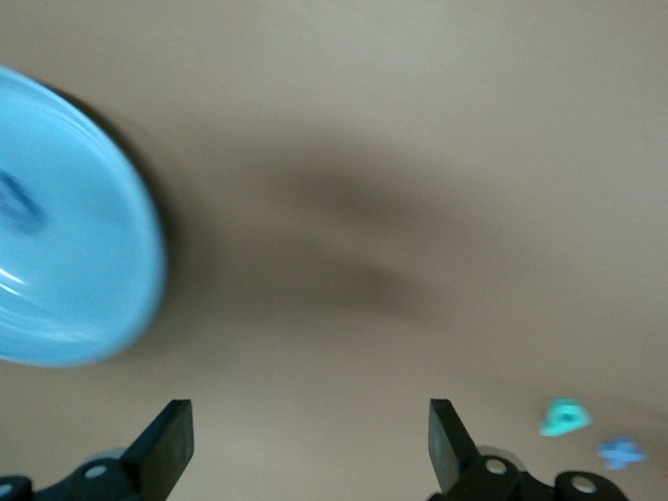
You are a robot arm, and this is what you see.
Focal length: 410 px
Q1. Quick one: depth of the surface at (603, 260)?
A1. Approx. 266 millimetres.

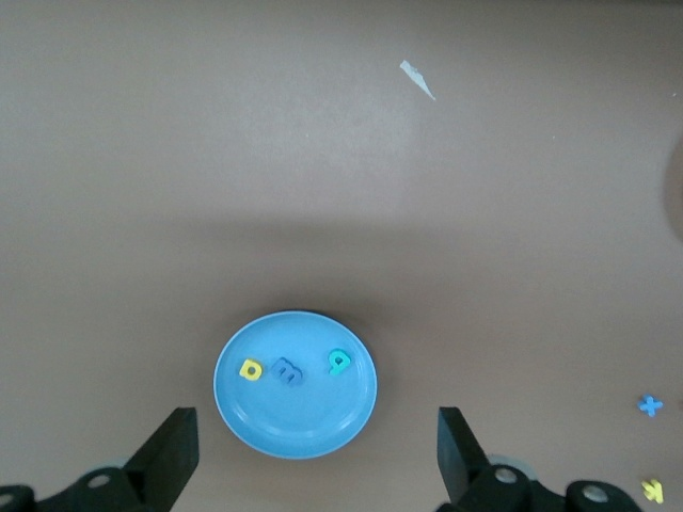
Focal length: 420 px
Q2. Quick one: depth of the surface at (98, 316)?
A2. Approx. 503 millimetres.

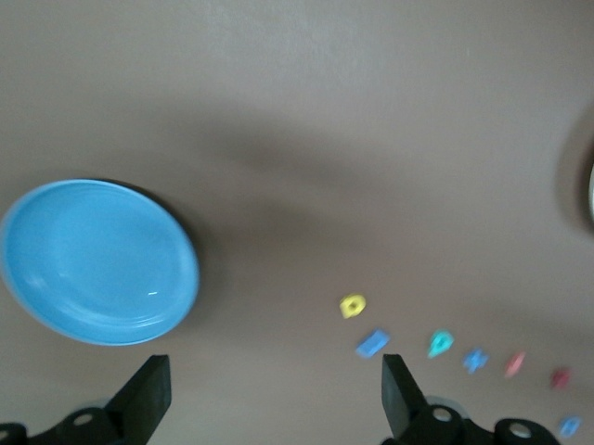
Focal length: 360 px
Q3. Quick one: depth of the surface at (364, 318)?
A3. Approx. 448 millimetres.

